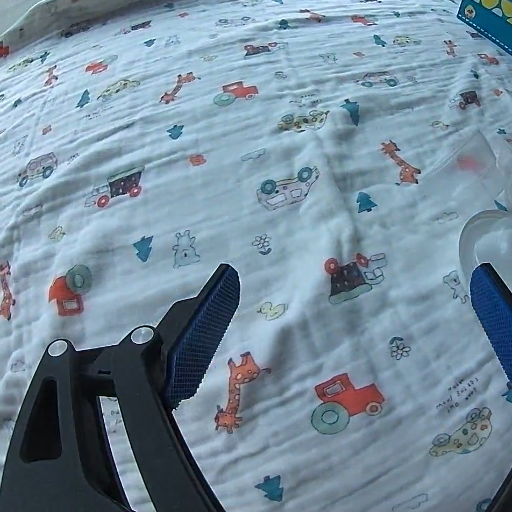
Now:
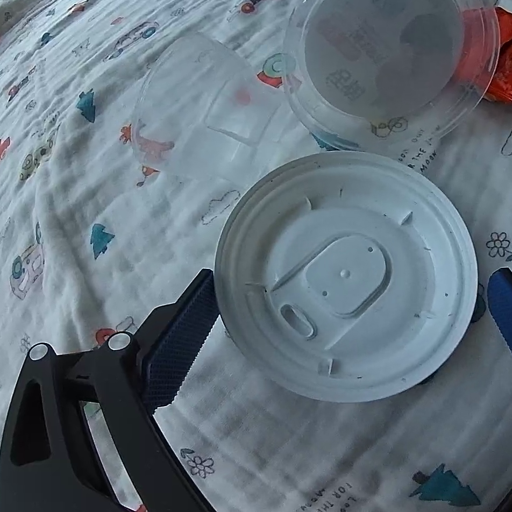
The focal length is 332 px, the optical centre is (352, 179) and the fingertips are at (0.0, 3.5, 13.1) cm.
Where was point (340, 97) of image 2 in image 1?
out of view
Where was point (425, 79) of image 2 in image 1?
out of view
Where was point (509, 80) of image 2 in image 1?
out of view
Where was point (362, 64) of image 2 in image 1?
out of view
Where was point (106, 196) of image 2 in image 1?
[371, 179]
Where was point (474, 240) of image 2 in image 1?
out of view
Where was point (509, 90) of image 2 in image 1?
out of view
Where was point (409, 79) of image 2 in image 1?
out of view
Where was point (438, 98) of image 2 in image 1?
out of view
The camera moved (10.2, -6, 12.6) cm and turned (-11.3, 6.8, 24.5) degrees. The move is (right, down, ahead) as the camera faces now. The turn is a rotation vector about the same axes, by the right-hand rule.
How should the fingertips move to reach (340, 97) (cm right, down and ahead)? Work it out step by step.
In image 1: out of view, so can't triangulate
Depth: about 14.9 cm
Right of the camera = (x - centre x) * depth / focal length = (340 - 352) * 14.9 / 332 = -0.5 cm
Down from the camera = (y - centre y) * depth / focal length = (97 - 179) * 14.9 / 332 = -3.7 cm
From the fingertips = (right, down, depth) - fingertips = (-0.5, -3.7, 14.9) - (0.0, 3.5, 13.1) = (-0.5, -7.2, 1.8) cm
Would closing now pinch that exact spot? no
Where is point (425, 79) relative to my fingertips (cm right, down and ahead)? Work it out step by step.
In image 1: out of view, so can't triangulate
Depth: about 15.3 cm
Right of the camera: about 3.5 cm
Down from the camera: about -4.8 cm
From the fingertips = (right, down, depth) - fingertips = (3.5, -4.8, 15.3) - (0.0, 3.5, 13.1) = (3.5, -8.3, 2.2) cm
Would closing now pinch that exact spot? no
